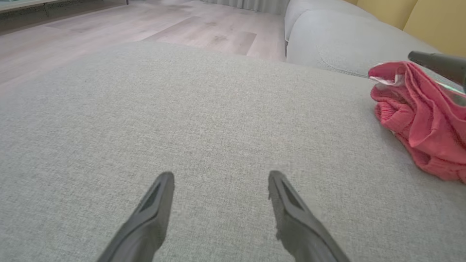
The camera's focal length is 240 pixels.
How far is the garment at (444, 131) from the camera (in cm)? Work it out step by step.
Physical size ≈ 6.4 cm
Opposite edges: (423, 169), (460, 105)
Apparent size = √((460 − 423)² + (169 − 105)²) = 74 px
Depth = focal length × physical size / apparent size = 240 × 6.4 / 74 = 20.8 cm
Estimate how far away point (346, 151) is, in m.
0.23
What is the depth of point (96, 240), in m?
0.15
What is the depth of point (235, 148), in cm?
21.7
